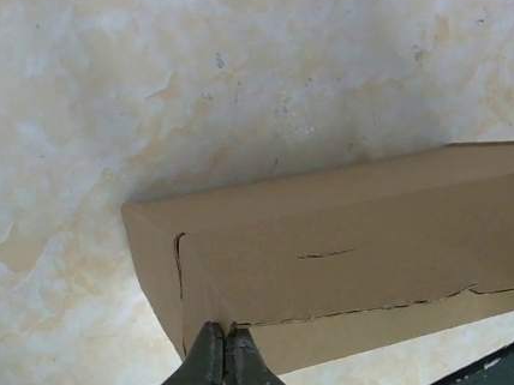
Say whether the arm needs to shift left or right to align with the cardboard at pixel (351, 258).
right

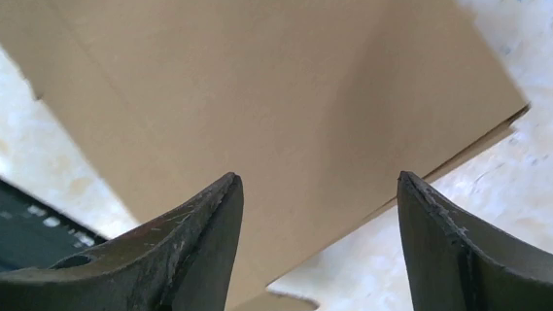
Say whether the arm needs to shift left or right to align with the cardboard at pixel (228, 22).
left

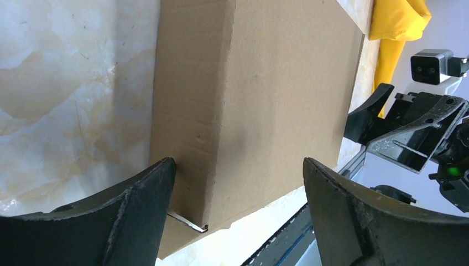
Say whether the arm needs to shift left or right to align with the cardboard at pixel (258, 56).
right

